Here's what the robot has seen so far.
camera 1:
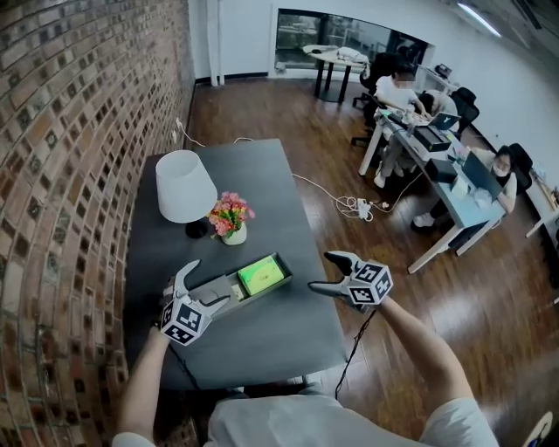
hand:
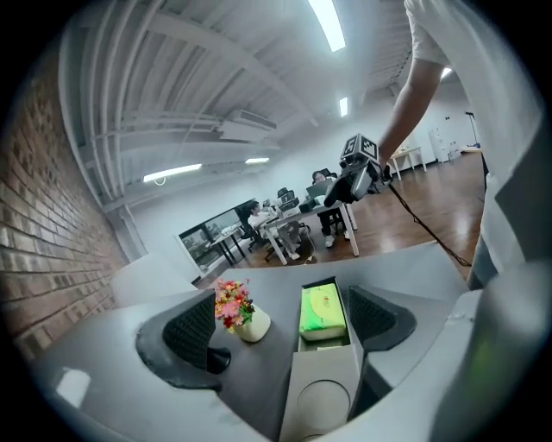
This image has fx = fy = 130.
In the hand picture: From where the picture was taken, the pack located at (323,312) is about 0.25 metres away.
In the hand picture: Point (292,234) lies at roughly 2.27 metres from the camera.
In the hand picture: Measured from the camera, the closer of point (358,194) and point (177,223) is point (358,194).
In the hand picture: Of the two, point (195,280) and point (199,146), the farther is point (195,280).
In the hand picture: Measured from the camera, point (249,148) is 3.37 metres away.
